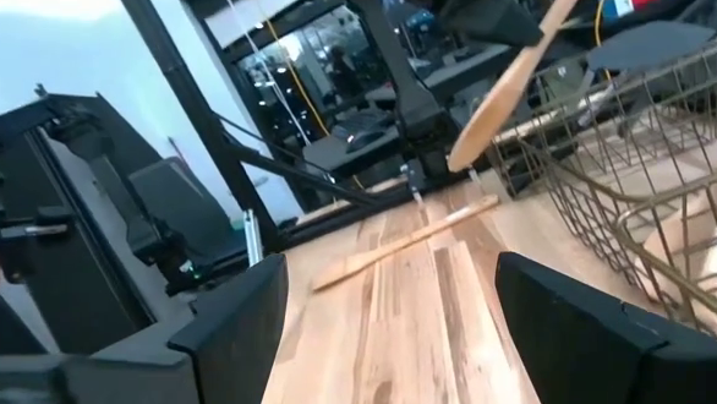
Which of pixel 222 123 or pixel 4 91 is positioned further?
pixel 4 91

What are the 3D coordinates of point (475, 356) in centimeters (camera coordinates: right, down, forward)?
(9.9, 13.1, 33.4)

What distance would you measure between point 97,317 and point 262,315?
2.923m

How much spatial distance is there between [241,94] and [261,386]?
4000mm

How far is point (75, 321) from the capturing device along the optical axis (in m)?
2.412

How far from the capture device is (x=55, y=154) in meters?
2.485

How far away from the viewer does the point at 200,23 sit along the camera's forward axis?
3.587 metres

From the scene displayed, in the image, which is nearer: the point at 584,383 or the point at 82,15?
the point at 584,383

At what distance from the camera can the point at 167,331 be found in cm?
6.4

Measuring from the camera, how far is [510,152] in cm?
55.7

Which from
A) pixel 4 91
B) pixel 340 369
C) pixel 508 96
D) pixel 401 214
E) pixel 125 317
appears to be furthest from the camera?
pixel 4 91

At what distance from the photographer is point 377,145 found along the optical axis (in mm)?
1073

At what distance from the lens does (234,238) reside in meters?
2.430

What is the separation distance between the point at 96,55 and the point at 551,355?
3746 mm

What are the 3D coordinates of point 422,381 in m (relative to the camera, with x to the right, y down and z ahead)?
(0.055, 0.152, 0.336)

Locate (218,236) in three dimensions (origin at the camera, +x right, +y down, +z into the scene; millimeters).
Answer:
(-878, 218, 2493)

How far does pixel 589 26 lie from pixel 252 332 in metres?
2.650

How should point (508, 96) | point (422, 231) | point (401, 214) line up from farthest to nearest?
point (401, 214)
point (422, 231)
point (508, 96)

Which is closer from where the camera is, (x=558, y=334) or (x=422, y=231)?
(x=558, y=334)

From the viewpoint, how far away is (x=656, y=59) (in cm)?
43.8

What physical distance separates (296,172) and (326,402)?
461mm

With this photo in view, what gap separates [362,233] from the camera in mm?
705

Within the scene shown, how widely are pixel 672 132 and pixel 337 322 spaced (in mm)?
505
